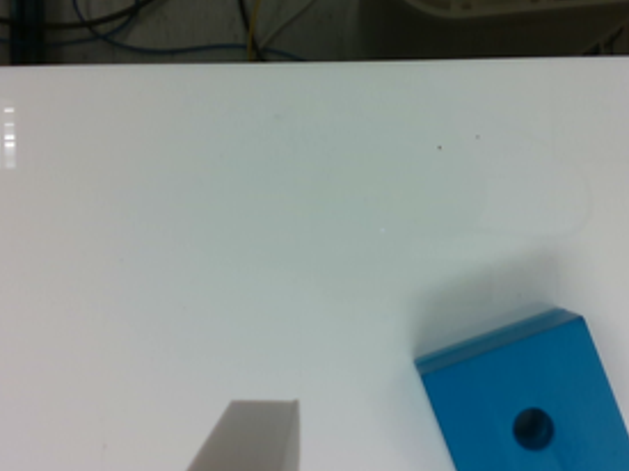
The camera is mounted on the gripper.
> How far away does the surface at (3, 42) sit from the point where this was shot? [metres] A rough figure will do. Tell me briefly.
The surface at (3, 42) sits 1.27 m from the camera.
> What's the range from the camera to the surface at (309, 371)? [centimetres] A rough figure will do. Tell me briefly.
The depth of the surface at (309, 371) is 31 cm.
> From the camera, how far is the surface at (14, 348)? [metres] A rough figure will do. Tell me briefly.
From the viewpoint of this photo, the surface at (14, 348) is 0.31 m away.
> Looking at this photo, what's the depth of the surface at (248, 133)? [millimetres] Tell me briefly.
Measured from the camera, the surface at (248, 133) is 308 mm away.
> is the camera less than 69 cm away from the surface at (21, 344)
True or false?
True.
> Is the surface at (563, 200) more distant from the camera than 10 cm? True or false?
True.
